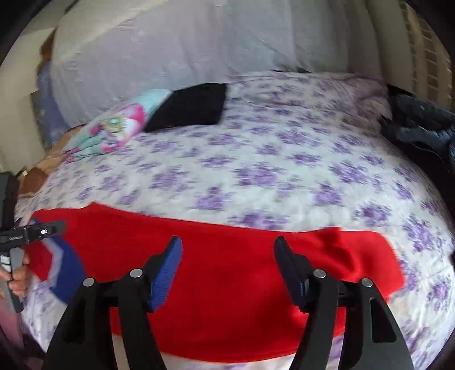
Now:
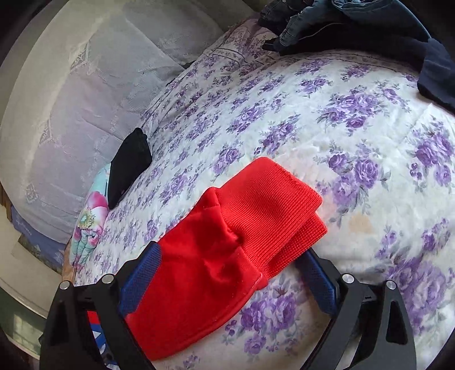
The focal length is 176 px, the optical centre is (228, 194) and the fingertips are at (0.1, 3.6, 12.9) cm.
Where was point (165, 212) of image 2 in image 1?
[241, 195]
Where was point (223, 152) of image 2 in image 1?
[326, 188]
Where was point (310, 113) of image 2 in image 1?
[398, 217]
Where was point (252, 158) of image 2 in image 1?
[352, 216]
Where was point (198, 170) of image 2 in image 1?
[293, 182]
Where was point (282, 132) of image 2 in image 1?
[378, 215]
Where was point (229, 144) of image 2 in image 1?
[332, 185]
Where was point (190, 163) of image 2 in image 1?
[281, 166]
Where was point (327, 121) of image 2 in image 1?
[406, 233]
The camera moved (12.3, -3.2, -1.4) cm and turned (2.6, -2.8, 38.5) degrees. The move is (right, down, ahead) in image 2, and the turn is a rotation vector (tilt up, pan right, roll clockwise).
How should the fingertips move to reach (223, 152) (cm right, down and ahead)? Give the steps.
In image 1: (326, 188)
Lens distortion: too large to triangulate
Depth by eye ~ 23.2 cm
Right of the camera = (x - centre x) * depth / focal length = (223 - 228) * 23.2 / 176 = -0.7 cm
Down from the camera = (y - centre y) * depth / focal length = (152 - 194) * 23.2 / 176 = -5.5 cm
From the fingertips = (right, down, depth) - fingertips = (-0.7, -5.5, 23.2) - (0.1, 3.6, 12.9) = (-0.8, -9.1, 10.3) cm
If I closed now, would that point be between the fingertips? no
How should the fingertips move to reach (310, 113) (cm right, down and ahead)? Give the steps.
In image 1: (398, 217)
Lens distortion: too large to triangulate
Depth by eye ~ 15.8 cm
Right of the camera ~ 8.7 cm
Down from the camera ~ -8.5 cm
From the fingertips = (right, down, depth) - fingertips = (8.7, -8.5, 15.8) - (0.1, 3.6, 12.9) = (8.6, -12.1, 2.9) cm
If I closed now, would that point be between the fingertips? no
